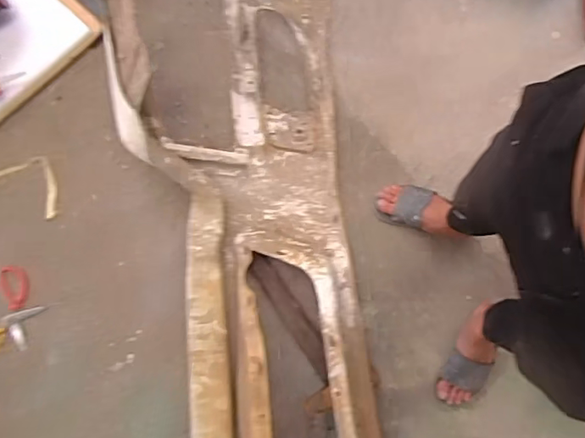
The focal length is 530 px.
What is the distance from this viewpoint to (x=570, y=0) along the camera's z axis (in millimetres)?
1222

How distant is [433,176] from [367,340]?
0.44 meters

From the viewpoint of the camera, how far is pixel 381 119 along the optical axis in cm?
135.4

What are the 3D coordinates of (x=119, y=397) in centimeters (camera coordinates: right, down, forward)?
(-38.8, 41.0, 134.1)

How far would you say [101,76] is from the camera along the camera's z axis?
148.3cm

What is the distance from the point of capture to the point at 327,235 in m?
1.32

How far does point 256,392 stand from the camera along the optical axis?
106.0 cm

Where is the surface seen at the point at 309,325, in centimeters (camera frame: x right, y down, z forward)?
(4.7, 25.6, 131.5)

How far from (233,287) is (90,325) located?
0.38 m

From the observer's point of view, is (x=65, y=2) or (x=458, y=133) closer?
(x=458, y=133)

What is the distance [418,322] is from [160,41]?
0.93m

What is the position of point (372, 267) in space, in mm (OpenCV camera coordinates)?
(200, 118, 1298)

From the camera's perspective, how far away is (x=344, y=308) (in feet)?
4.10

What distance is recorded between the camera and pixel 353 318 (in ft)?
4.11

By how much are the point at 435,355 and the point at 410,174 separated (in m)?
0.45

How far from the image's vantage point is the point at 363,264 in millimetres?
1297

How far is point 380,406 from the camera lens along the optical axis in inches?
49.72

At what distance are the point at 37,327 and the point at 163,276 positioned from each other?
334 mm

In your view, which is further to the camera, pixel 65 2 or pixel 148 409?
pixel 65 2

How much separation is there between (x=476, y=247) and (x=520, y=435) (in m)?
0.46

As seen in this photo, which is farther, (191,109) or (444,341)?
(191,109)
